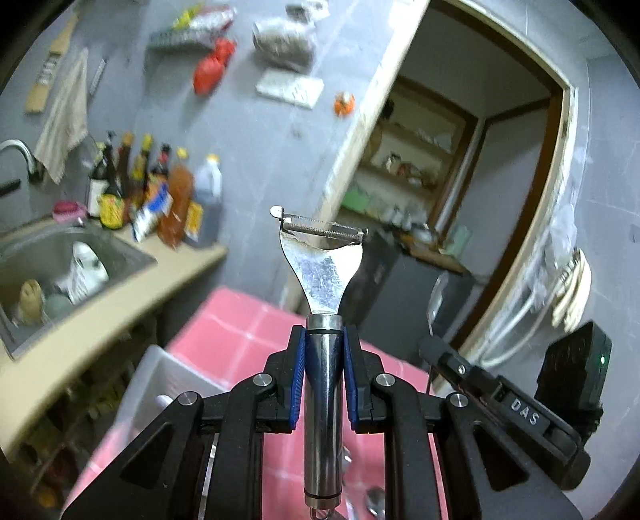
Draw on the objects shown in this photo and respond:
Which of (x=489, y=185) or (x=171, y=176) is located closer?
(x=171, y=176)

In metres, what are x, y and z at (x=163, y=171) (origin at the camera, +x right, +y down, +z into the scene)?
(-0.473, -0.297, 0.581)

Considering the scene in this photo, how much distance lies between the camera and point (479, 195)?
52.25 inches

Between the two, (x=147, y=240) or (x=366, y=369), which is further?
(x=147, y=240)

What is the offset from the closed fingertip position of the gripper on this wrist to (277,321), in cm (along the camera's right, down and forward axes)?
(-8.4, 6.3, 32.3)

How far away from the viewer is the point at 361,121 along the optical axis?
56.1 centimetres

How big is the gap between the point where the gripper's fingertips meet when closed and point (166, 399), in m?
0.125

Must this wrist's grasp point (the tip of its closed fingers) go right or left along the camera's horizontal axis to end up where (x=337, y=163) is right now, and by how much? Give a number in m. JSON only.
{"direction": "right", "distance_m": 0.041}

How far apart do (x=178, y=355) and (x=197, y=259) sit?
0.336 m

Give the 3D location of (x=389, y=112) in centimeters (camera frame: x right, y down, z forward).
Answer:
(52.5, -122.0, 156.1)

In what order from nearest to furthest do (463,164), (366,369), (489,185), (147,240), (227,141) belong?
(366,369), (147,240), (227,141), (489,185), (463,164)

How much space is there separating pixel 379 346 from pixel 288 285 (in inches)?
27.86

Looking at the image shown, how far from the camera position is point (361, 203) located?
1.719 metres

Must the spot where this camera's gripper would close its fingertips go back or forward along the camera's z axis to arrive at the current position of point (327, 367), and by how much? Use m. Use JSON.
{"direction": "back", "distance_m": 0.028}

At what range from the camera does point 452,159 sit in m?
1.637

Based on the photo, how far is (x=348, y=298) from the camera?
1.551m

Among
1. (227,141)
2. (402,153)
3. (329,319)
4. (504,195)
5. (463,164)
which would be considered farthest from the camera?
(402,153)

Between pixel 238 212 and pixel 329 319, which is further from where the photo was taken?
pixel 238 212

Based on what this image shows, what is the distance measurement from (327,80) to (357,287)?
1.146 m

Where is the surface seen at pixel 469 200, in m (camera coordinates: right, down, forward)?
(1.043, -0.491, 1.453)

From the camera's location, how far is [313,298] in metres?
0.122

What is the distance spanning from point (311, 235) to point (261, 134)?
23.06 inches

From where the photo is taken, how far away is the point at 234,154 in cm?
60.2

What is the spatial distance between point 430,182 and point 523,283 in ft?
4.507

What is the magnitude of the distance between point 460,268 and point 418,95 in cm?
143.7

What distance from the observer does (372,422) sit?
6.4 cm

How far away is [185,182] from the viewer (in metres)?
0.509
